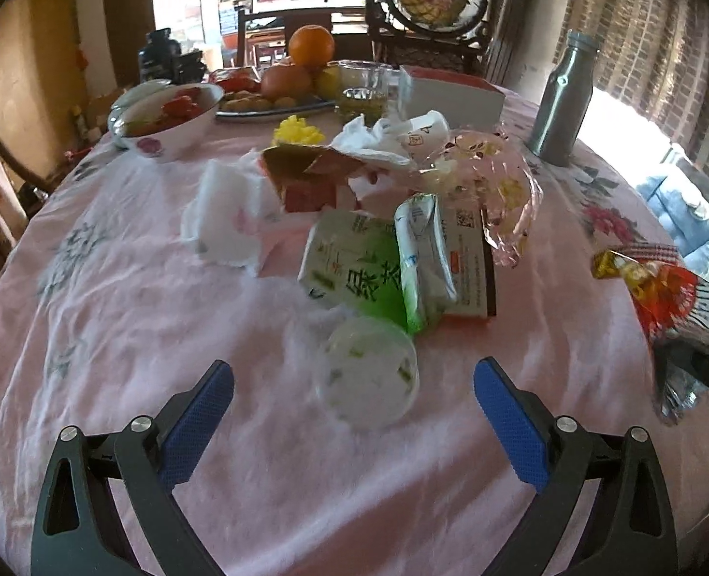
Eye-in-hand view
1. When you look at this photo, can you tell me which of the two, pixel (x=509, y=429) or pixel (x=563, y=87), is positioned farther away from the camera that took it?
My answer is pixel (x=563, y=87).
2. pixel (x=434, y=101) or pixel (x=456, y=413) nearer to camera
Pretty sure it's pixel (x=456, y=413).
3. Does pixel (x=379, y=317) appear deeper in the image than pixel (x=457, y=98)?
no
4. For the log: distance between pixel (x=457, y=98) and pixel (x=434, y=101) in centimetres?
About 3.5 cm apart.
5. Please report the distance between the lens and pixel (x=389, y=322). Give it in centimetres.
Depth: 14.2 cm.
